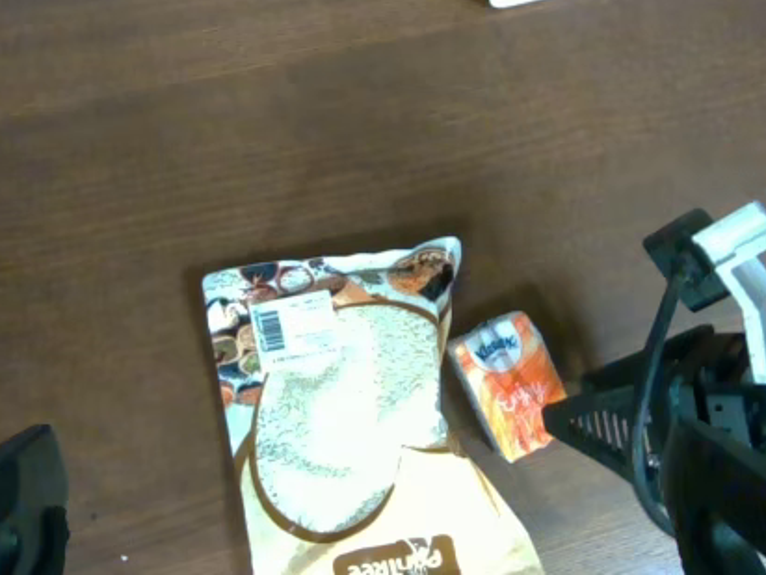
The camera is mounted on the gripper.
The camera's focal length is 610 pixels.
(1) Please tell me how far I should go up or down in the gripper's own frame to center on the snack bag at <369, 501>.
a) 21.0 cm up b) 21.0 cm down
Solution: b
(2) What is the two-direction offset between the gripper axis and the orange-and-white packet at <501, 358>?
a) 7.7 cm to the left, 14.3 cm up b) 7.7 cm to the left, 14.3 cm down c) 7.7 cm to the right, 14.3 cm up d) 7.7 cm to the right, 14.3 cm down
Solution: d
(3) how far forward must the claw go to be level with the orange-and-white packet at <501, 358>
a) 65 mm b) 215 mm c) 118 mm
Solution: b
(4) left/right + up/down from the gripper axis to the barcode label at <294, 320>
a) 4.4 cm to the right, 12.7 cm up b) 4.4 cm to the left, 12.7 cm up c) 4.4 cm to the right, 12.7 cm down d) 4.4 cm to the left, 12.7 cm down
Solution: d
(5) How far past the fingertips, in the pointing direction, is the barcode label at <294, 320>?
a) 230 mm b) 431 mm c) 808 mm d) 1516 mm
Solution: a
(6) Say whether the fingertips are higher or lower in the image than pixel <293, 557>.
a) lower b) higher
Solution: b
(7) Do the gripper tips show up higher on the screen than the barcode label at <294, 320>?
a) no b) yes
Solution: a
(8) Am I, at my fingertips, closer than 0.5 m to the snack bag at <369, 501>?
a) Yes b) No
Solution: a
